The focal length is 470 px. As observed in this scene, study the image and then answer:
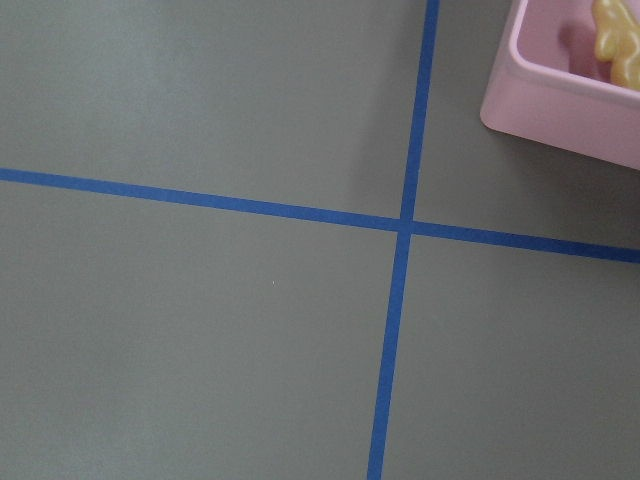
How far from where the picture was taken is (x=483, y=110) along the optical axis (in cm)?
33.6

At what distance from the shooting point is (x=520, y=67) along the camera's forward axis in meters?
0.253

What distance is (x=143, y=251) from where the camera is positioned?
14.03 inches

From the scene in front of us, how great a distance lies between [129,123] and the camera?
1.219 feet

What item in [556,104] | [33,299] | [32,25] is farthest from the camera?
[32,25]

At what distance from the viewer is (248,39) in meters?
0.374

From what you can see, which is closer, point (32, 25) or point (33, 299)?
point (33, 299)

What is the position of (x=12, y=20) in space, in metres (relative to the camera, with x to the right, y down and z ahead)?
(-0.262, -0.189, 0.392)

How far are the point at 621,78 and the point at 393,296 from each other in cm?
22.1

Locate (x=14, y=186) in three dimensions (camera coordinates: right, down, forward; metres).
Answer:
(-0.245, -0.045, 0.371)

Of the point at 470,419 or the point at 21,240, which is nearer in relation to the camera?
the point at 470,419

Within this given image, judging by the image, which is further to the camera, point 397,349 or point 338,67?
point 338,67

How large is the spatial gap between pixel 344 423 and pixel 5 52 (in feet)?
1.337

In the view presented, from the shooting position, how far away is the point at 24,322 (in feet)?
1.166

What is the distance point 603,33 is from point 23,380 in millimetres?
496

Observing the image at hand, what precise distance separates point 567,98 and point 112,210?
12.75 inches

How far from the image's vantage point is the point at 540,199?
13.38 inches

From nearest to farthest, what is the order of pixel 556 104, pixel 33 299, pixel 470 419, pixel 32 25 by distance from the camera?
1. pixel 556 104
2. pixel 470 419
3. pixel 33 299
4. pixel 32 25

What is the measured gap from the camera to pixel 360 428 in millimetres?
328

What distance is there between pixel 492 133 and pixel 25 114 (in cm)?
37.2

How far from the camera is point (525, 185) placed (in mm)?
342

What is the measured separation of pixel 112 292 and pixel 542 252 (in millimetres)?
320

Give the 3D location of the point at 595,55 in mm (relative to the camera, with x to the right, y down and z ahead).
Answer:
(200, -136, 337)
